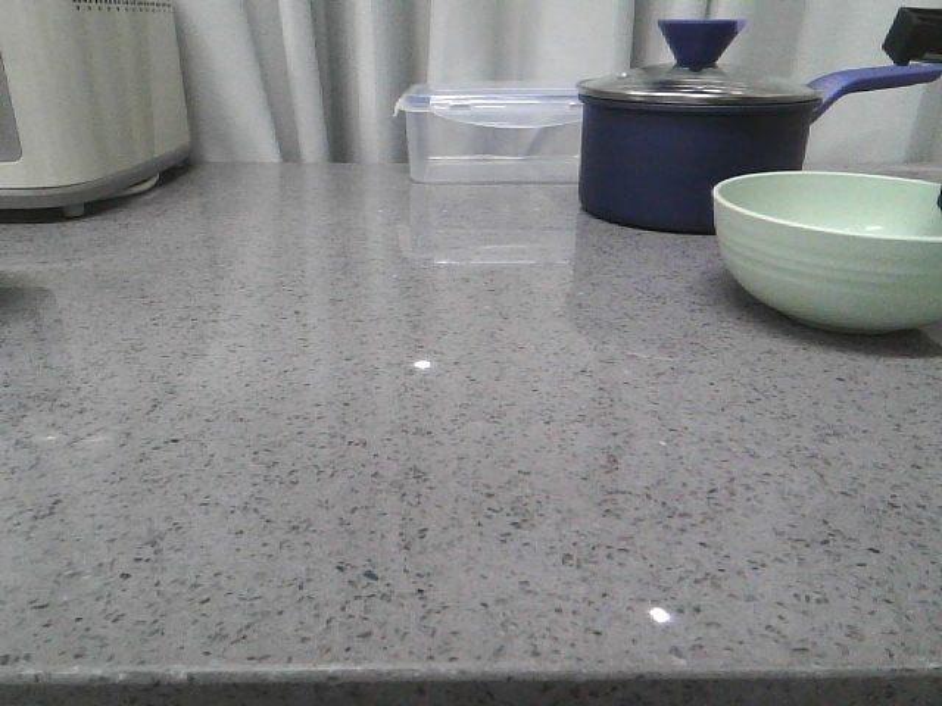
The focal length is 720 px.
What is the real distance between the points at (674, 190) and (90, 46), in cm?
42.0
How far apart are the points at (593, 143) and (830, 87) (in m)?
0.213
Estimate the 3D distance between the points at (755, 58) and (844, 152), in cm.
14.4
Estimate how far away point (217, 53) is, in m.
0.704
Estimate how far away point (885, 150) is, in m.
0.757
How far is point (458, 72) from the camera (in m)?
0.732
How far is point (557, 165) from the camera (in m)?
0.766
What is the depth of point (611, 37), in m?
0.707
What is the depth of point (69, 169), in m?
0.508
